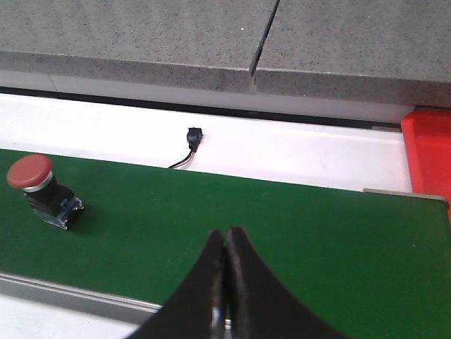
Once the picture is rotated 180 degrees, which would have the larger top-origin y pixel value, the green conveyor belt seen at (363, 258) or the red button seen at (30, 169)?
the red button

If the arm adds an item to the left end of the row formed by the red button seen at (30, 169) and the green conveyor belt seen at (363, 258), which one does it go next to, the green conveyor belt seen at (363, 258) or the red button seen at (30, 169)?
the red button

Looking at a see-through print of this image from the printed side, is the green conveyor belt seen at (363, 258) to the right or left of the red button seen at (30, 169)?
right

